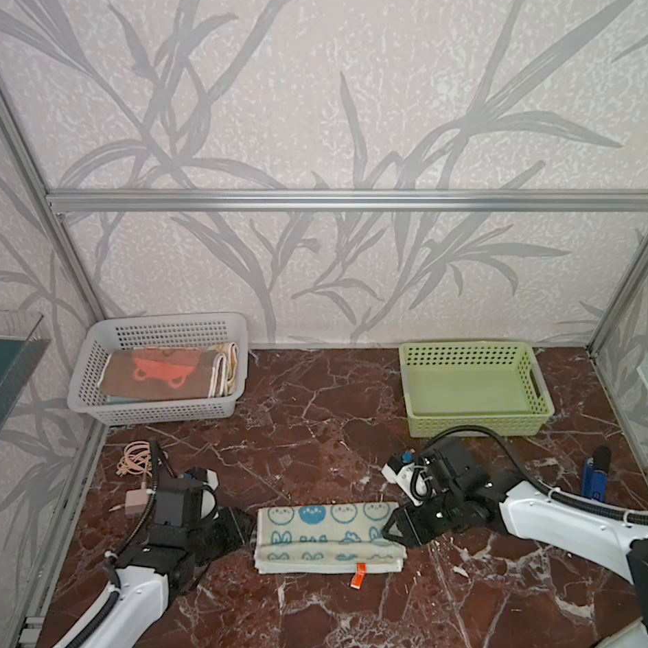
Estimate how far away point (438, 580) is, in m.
0.887
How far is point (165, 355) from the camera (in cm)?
113.1
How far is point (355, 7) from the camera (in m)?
0.760
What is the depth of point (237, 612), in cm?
85.2
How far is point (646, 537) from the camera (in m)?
0.479
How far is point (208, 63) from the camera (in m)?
0.811
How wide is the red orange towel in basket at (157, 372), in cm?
12.7
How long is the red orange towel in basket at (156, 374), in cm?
24.6
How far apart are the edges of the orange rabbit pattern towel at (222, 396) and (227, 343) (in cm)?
12.3
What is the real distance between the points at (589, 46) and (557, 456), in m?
0.732
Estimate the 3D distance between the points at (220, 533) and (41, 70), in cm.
79.3
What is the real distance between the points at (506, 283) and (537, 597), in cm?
66.9
